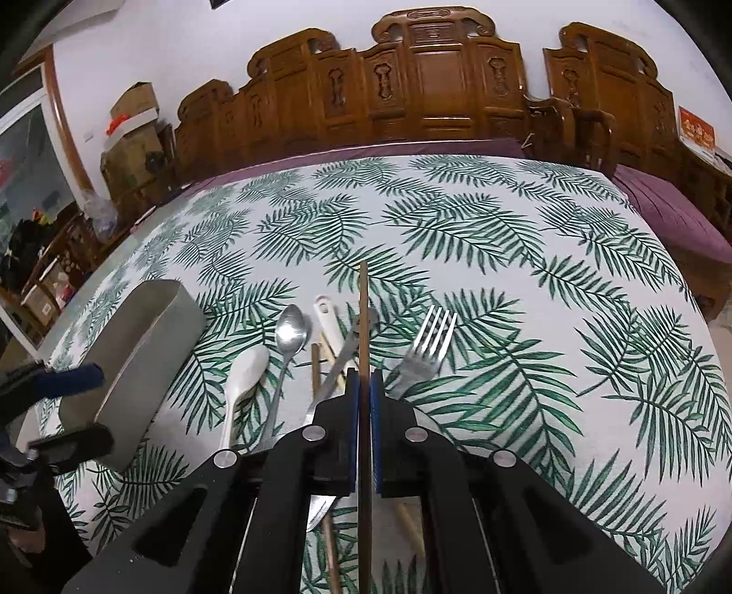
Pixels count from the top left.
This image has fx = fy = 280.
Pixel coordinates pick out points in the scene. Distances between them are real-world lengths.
Question: How far is the point at <389, 101> to the point at <382, 101>?
Answer: Roughly 1.2 in

Question: I need to know if the point at <174, 176> is closer than 31 in to the camera.
Answer: No

Question: distance from camera to the point at <396, 478>?
Answer: Roughly 2.6 in

Question: How far is the point at <176, 125> to the point at <186, 184>?
Answer: Roughly 19.4 in

